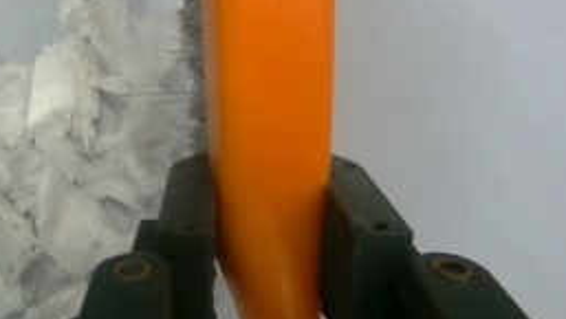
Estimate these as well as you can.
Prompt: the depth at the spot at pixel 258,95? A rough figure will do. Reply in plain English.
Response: Around 9 cm.

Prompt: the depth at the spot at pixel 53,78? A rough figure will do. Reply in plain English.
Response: Around 20 cm.

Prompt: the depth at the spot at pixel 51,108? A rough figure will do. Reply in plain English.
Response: Around 20 cm.

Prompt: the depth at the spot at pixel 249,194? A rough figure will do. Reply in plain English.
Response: Around 9 cm.

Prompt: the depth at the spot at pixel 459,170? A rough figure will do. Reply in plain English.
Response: Around 22 cm.

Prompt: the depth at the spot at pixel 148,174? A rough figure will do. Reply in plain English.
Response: Around 20 cm.

